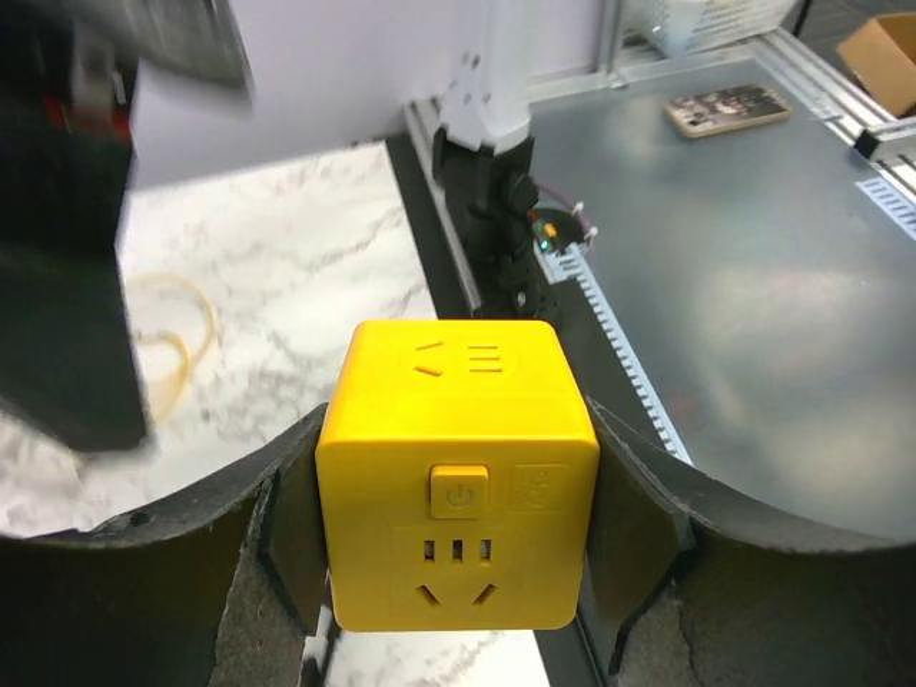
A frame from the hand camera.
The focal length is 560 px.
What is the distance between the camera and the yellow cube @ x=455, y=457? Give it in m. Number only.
0.112

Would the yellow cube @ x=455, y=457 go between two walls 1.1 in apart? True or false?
false

